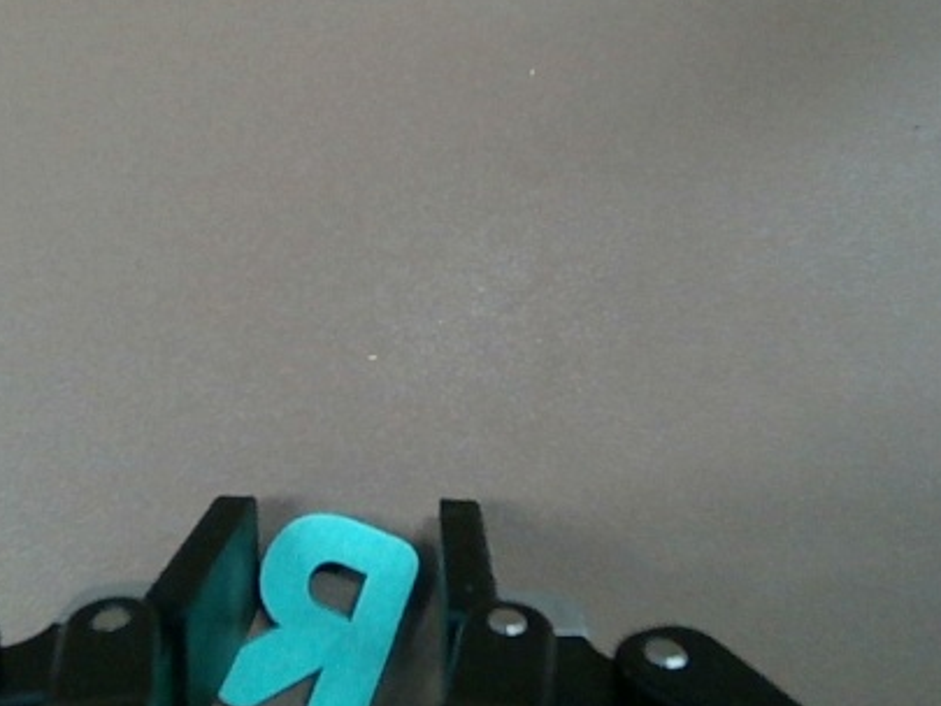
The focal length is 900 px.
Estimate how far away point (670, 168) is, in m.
0.183
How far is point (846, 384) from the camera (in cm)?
17.1
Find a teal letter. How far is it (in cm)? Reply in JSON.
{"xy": [326, 644], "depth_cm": 15.0}
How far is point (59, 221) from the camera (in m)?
0.173
